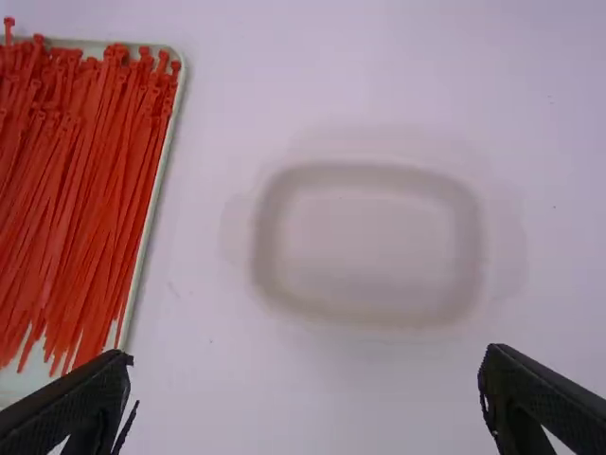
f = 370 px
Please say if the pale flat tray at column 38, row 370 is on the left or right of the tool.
Left
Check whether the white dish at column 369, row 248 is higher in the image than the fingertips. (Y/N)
Y
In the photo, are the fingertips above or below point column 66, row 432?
Above
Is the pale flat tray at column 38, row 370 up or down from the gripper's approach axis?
Down
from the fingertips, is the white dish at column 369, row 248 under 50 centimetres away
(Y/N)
Y
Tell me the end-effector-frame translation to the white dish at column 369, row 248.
Right by 0.06 metres, down by 0.08 metres, forward by 0.22 metres
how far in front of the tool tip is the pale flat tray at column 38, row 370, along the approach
0.18 metres
